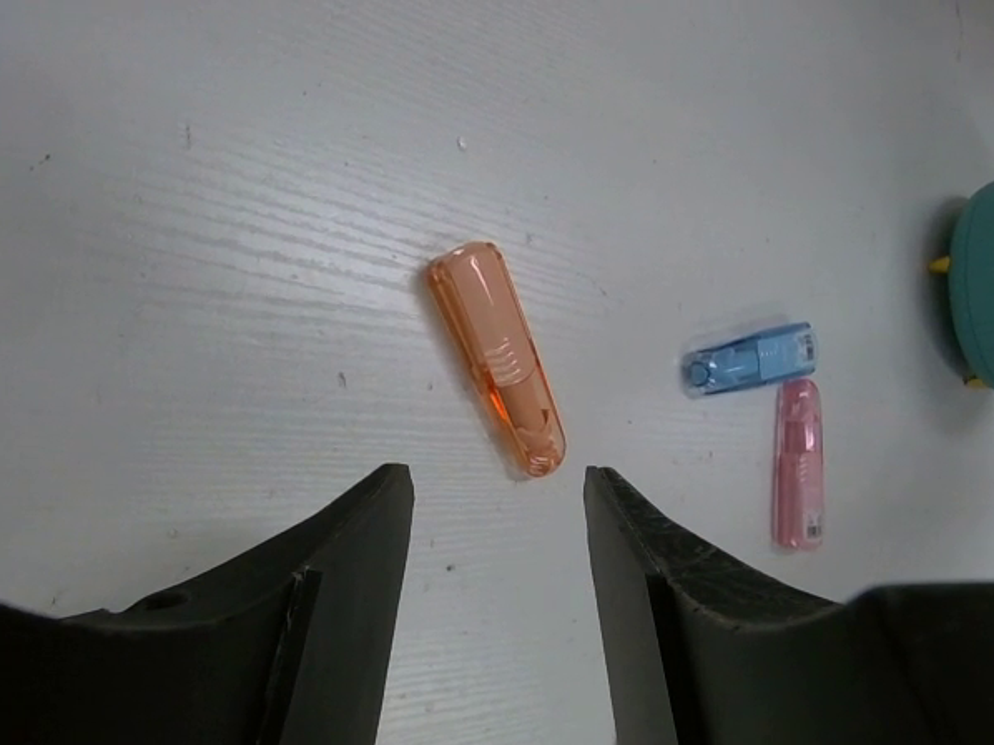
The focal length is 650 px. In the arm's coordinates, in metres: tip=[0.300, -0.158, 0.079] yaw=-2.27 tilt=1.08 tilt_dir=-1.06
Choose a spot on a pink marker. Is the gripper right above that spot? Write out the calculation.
Pink marker: pixel (800, 428)
Spot straight below the gripper: (380, 474)
Gap right in the picture ≈ 0.215 m
Gap up in the picture ≈ 0.018 m
Picture right, in the arm's axes = (cos(yaw), sin(yaw)) = (cos(-2.27), sin(-2.27)) = (-0.644, -0.765)
Picture up, in the arm's axes = (-sin(yaw), cos(yaw)) = (0.765, -0.644)
Move = gap right * picture right + gap up * picture up = 0.215 * (-0.644, -0.765) + 0.018 * (0.765, -0.644) = (-0.125, -0.176) m
New position = tip + move = (0.300, -0.158) + (-0.125, -0.176) = (0.175, -0.334) m
Length of the move = sqrt((-0.125)^2 + (-0.176)^2) = 0.216 m
Lined up (within 0.02 m)? 0.216 >= 0.02, so no
